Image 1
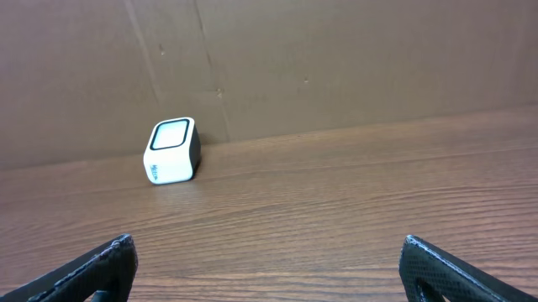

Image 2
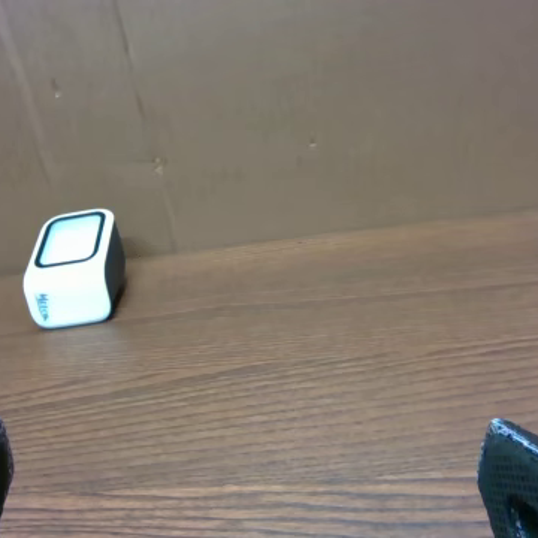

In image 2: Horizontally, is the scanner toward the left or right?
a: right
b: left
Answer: b: left
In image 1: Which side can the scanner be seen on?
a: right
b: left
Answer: b: left
